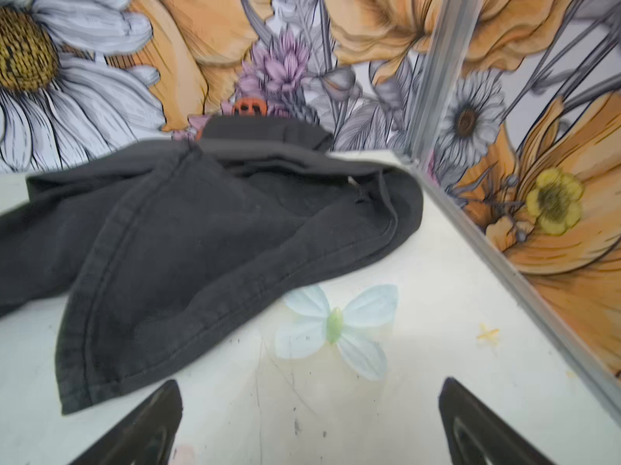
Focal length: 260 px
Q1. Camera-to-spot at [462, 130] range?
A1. 0.400 meters or so.

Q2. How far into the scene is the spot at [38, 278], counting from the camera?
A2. I'd estimate 0.187 meters.

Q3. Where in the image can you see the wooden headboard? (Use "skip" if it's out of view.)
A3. skip

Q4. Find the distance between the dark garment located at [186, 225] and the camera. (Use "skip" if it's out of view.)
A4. Roughly 0.213 meters from the viewpoint.

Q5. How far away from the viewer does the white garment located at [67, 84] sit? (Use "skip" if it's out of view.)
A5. skip

